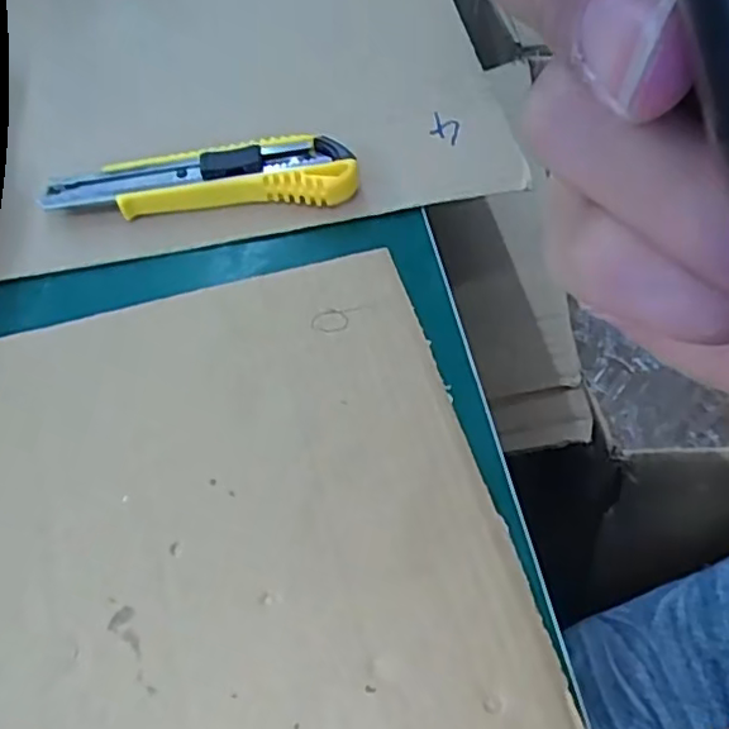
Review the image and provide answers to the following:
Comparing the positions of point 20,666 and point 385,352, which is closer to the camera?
point 20,666

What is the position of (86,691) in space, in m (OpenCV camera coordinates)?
(-0.094, 0.111, 0.244)

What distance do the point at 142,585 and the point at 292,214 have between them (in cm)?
18.0

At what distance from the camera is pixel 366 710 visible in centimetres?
23.9

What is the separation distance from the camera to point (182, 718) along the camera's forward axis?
239 mm

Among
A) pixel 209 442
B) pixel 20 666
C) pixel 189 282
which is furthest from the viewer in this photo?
pixel 189 282

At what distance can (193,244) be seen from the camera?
1.119 feet

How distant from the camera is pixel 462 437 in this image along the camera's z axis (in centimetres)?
28.9

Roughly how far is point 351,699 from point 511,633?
0.059m

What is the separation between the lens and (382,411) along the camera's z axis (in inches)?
11.66

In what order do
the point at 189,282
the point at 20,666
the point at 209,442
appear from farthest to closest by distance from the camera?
the point at 189,282, the point at 209,442, the point at 20,666

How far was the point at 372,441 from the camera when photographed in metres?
0.289

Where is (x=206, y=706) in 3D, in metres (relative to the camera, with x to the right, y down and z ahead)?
(-0.052, 0.114, 0.240)

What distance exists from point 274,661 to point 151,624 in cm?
4.6

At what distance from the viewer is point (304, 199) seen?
34.2 centimetres

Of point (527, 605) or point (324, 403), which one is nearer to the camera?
point (527, 605)

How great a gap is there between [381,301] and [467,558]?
119 mm

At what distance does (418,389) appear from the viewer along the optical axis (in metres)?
0.301

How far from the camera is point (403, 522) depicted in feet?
0.889

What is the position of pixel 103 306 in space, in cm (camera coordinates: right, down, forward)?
(-11.7, -2.6, 32.3)

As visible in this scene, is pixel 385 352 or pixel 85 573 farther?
pixel 385 352

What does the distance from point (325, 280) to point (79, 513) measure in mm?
142
